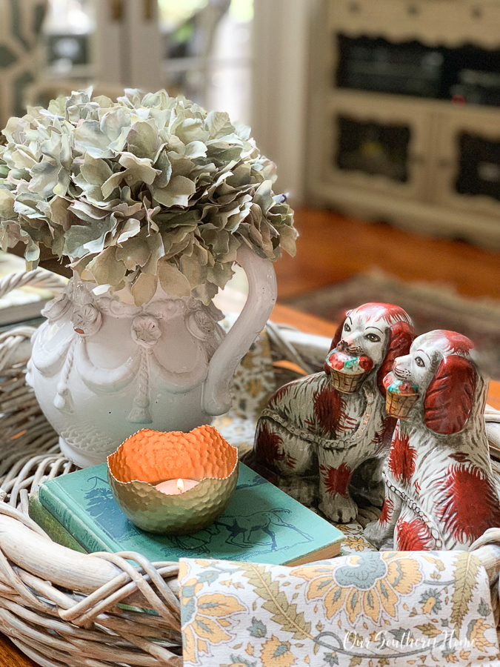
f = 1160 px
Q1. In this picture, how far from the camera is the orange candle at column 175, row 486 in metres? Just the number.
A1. 0.905

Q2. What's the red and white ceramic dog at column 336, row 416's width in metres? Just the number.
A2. 0.106

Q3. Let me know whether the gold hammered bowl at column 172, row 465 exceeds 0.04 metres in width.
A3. Yes

